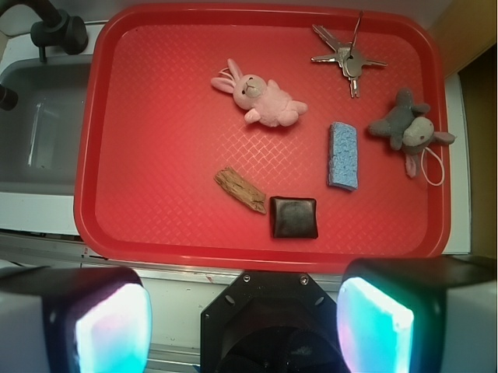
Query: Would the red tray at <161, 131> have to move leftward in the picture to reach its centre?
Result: No.
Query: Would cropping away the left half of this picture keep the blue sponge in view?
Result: Yes.
